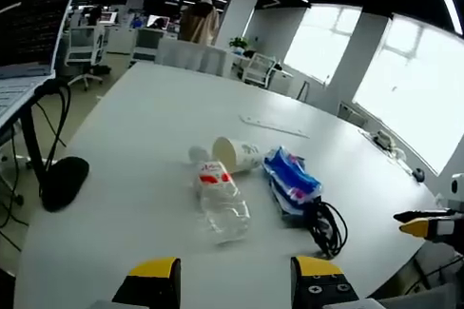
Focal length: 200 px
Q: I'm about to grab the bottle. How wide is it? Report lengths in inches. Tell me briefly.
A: Maybe 2.3 in.
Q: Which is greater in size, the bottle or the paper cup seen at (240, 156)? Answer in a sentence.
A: my pick is the bottle
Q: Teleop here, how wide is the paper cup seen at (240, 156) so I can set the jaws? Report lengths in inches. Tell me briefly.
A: Best guess: 2.3 in.
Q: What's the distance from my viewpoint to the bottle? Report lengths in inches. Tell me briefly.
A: Around 11.0 in.
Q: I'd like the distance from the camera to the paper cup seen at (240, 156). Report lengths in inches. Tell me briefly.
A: Roughly 13.9 in from the viewpoint.
